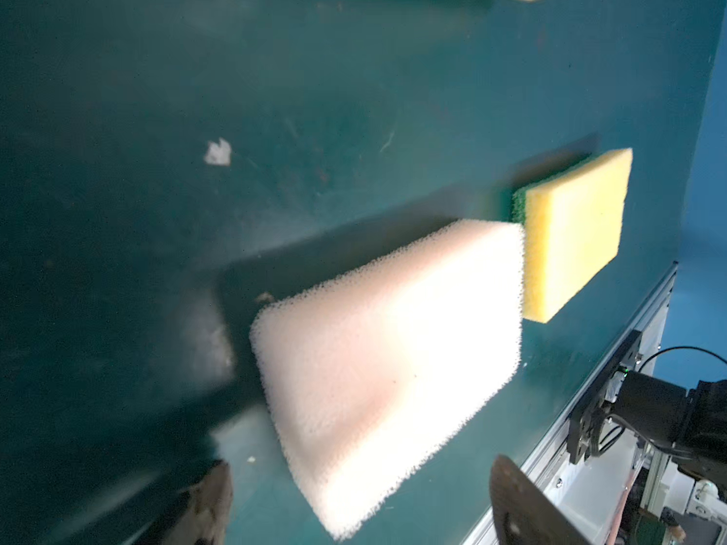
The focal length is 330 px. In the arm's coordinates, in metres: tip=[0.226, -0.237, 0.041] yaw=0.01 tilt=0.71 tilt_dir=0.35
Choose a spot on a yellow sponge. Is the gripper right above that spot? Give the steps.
Yellow sponge: at (571, 234)
Spot straight below the gripper: (354, 455)
Gap right in the picture: about 0.150 m
Gap up in the picture: about 0.048 m
Picture right, in the arm's axes = (cos(yaw), sin(yaw)) = (cos(0.01), sin(0.01)) = (1.000, 0.010)
Picture up, in the arm's axes = (-sin(yaw), cos(yaw)) = (-0.010, 1.000)
Move = gap right * picture right + gap up * picture up = 0.150 * (1.000, 0.010) + 0.048 * (-0.010, 1.000) = (0.150, 0.050) m
Goal = tip + move = (0.226, -0.237) + (0.150, 0.050) = (0.376, -0.187) m
Distance to move = sqrt(0.150^2 + 0.050^2) = 0.158 m
Lined up (within 0.02 m)? 0.158 >= 0.02, so no
